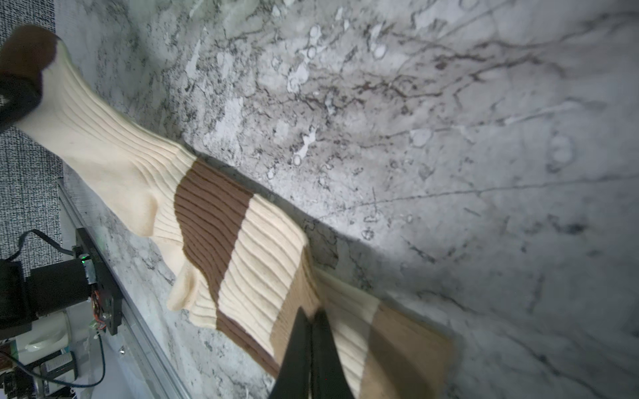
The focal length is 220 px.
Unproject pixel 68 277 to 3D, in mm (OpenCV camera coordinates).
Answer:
(-354, 114, 325)

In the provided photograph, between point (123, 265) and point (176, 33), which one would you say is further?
point (123, 265)

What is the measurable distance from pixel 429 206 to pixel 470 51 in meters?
0.050

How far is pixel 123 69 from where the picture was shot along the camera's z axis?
0.244 m

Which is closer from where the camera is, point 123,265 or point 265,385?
point 265,385

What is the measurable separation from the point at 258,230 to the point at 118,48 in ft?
0.917

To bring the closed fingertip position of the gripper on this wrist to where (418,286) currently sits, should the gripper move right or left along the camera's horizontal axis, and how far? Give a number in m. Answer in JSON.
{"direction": "right", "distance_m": 0.042}

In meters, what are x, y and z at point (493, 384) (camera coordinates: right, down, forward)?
(0.062, 0.061, 0.076)

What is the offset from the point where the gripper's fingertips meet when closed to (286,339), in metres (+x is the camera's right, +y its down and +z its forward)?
(-0.014, 0.021, 0.022)

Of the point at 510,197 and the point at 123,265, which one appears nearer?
the point at 510,197

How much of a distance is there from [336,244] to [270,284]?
4.4 centimetres

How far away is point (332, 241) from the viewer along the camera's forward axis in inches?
4.28

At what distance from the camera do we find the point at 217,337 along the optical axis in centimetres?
17.3

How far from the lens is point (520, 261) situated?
7.0cm

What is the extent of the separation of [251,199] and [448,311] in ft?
0.344

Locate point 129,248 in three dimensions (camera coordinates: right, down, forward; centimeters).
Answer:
(-22.3, 6.4, 27.4)

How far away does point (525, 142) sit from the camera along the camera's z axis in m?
0.068

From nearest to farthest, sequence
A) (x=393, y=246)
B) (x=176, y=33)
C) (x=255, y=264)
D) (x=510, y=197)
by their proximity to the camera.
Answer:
1. (x=510, y=197)
2. (x=393, y=246)
3. (x=255, y=264)
4. (x=176, y=33)

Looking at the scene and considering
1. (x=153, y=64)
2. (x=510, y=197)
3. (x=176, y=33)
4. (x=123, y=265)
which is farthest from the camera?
(x=123, y=265)

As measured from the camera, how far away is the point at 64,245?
0.529 metres

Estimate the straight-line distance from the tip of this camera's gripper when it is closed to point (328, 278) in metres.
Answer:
0.019

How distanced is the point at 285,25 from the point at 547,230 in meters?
0.134

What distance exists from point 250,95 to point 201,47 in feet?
0.212

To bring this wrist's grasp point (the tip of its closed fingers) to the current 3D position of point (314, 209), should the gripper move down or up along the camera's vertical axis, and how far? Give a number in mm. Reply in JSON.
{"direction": "up", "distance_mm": 43}

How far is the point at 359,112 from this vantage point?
0.097 metres

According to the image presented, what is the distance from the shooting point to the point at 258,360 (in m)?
0.140

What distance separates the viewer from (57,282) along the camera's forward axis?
1.035 ft
